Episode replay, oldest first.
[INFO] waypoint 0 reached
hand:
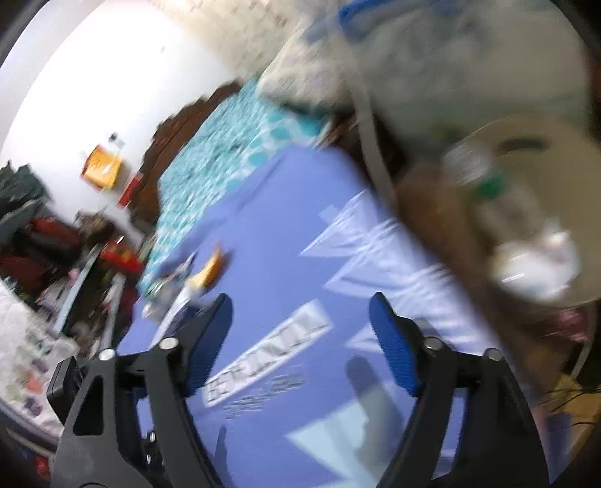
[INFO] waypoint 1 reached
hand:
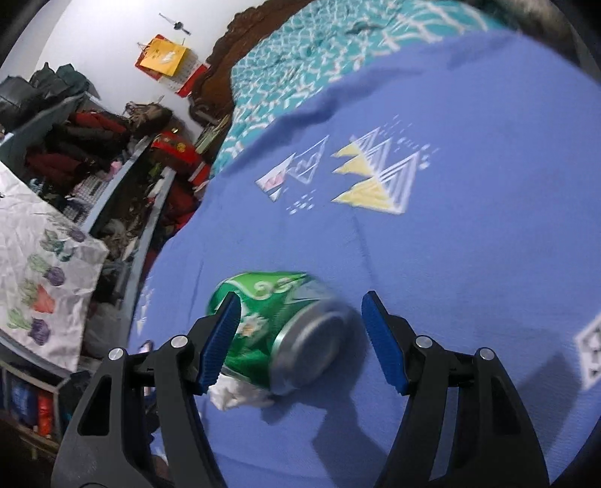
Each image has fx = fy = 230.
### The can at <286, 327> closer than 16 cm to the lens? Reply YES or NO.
YES.

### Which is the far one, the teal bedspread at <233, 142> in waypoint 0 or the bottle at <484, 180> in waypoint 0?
teal bedspread

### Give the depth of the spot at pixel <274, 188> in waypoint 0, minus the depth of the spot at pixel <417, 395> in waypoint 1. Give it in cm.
34.8

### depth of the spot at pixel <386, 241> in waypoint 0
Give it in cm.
17.6

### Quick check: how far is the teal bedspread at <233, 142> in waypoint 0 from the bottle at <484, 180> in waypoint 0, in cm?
110.4

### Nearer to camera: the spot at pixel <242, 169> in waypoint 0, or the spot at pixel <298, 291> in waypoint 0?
spot at pixel <298, 291> in waypoint 0

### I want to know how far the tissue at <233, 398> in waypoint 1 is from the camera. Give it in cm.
13.2

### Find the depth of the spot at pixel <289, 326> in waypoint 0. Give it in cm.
19.8

